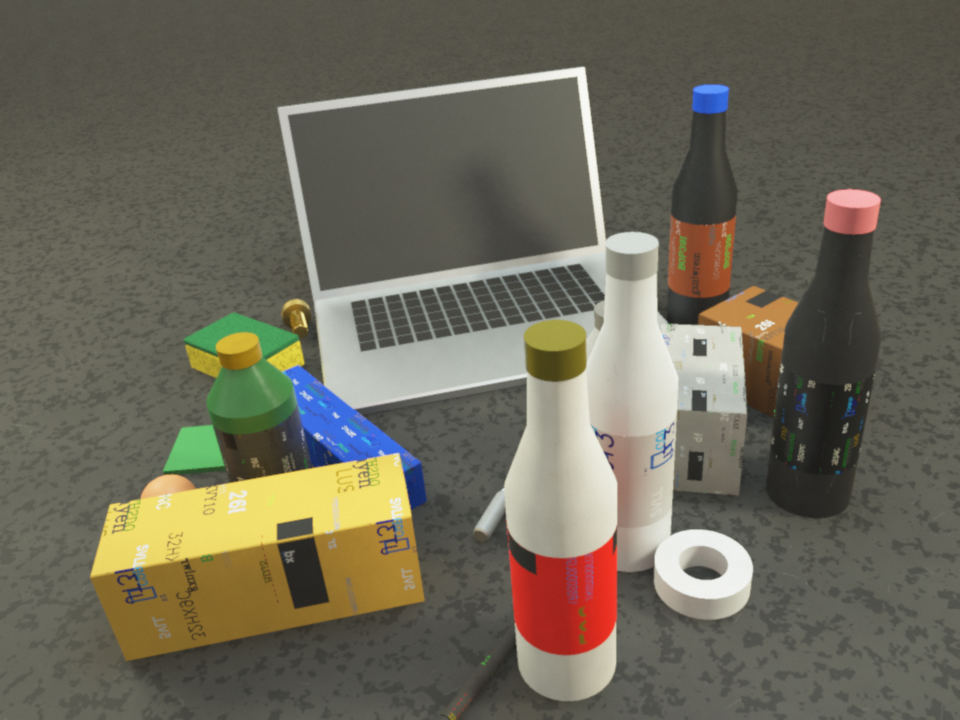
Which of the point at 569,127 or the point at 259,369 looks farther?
the point at 569,127

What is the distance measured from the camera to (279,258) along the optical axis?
108.9 cm

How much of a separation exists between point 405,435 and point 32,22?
118.57 inches

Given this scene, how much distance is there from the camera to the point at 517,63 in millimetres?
1911

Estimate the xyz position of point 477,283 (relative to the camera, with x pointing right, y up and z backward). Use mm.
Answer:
(-3, 85, -955)

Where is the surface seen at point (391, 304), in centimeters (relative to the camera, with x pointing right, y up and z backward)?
(-9.6, 6.0, -92.7)

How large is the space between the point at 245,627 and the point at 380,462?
137mm

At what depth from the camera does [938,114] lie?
1378 mm

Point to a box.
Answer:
(708, 407)

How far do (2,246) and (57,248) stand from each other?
0.298ft

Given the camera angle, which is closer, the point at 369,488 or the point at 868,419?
the point at 369,488

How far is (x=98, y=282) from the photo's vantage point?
3.505 ft

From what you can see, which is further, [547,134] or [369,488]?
[547,134]

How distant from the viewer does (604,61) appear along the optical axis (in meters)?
1.86

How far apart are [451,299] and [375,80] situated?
3.652ft

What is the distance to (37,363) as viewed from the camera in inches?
35.54

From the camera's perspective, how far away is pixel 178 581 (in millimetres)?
529

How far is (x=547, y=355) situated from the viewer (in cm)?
39.9
